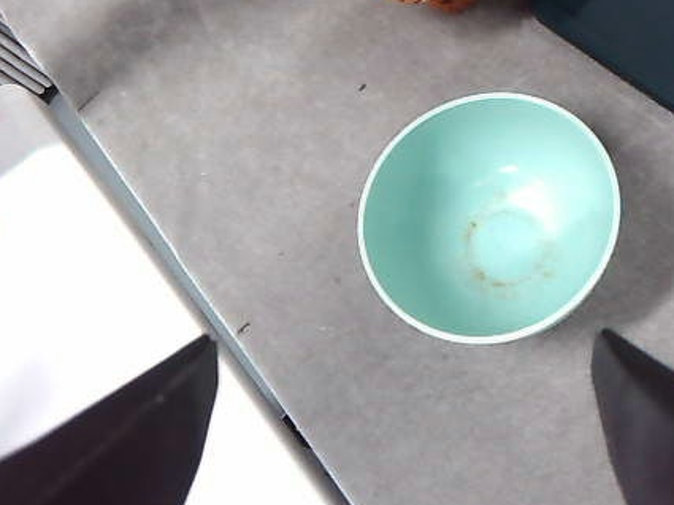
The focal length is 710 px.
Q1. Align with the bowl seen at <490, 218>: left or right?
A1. right

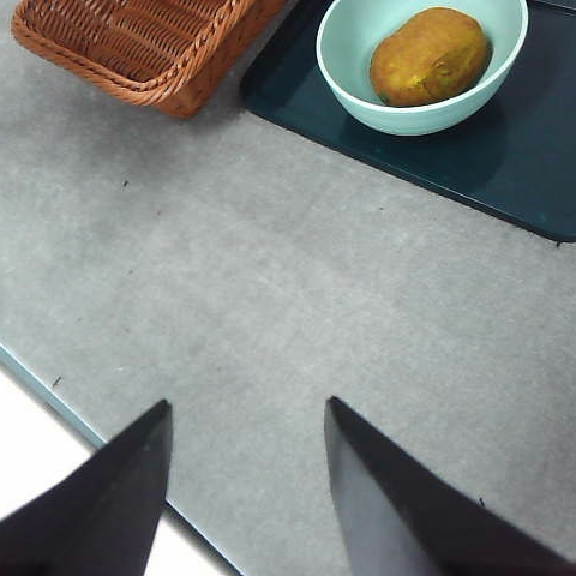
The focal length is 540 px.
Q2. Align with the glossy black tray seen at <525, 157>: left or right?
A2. right

